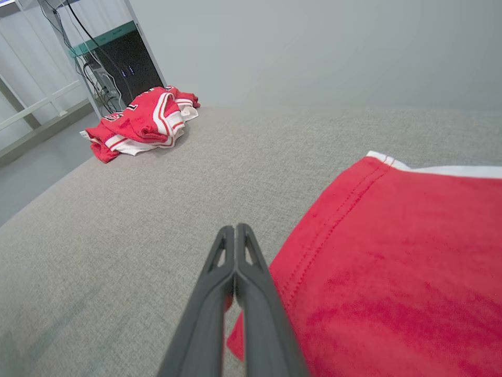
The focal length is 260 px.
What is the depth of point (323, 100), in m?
0.64
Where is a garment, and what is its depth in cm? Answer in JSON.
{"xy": [141, 129], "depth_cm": 34.4}
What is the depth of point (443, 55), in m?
0.44
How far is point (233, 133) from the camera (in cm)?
35.3
